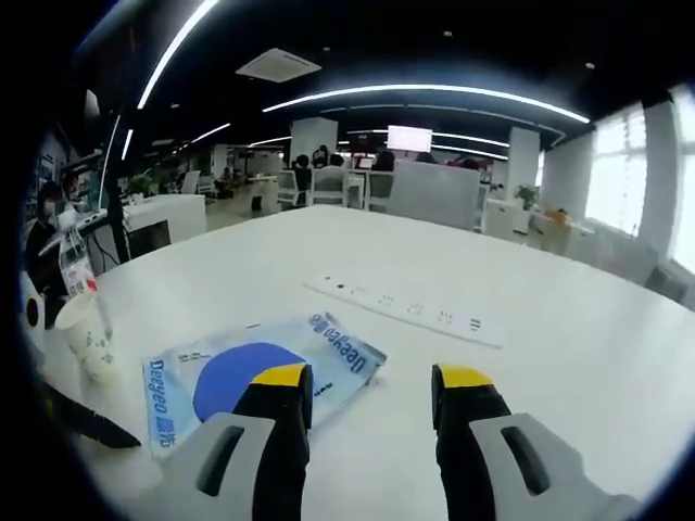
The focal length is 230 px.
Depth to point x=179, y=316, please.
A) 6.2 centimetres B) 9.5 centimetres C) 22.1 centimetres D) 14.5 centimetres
C) 22.1 centimetres
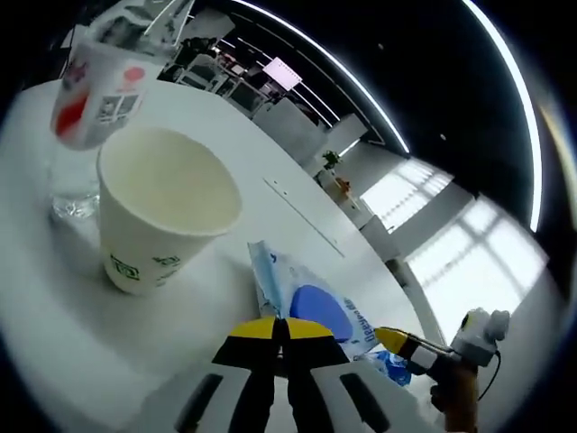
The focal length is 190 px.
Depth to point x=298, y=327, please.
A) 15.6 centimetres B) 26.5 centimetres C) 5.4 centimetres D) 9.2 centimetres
D) 9.2 centimetres
